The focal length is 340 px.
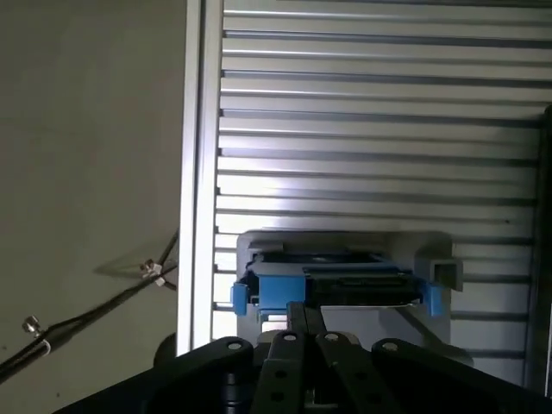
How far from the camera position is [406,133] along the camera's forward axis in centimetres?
34.4

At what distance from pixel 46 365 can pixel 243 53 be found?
4.392 ft

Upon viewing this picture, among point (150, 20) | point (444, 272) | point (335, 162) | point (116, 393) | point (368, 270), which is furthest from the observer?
point (150, 20)

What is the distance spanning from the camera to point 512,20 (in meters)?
0.34

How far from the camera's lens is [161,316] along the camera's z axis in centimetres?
116.6

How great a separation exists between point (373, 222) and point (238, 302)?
0.20 m

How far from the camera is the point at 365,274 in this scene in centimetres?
20.7

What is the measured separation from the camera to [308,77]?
345 millimetres

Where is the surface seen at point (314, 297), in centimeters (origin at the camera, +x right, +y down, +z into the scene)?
(2.2, 4.9, 19.3)

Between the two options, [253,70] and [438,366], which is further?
[253,70]

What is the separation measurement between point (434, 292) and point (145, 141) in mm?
1143

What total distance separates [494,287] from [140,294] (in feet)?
3.58

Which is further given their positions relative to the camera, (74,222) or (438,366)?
(74,222)

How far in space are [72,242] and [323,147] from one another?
1134mm

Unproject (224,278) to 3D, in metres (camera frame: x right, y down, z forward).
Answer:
(-0.052, 0.068, 0.350)

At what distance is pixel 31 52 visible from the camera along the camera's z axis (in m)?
1.17

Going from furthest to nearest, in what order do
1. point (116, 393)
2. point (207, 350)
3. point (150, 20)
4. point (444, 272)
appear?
point (150, 20) → point (444, 272) → point (207, 350) → point (116, 393)

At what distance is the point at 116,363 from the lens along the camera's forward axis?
1176mm

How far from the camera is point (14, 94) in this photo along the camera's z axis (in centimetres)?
118.6

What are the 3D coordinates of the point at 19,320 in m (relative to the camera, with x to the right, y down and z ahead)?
(-0.902, 0.383, 1.188)

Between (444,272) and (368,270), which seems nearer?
(368,270)

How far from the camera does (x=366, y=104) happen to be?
13.55 inches

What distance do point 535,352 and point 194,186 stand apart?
1.244 feet
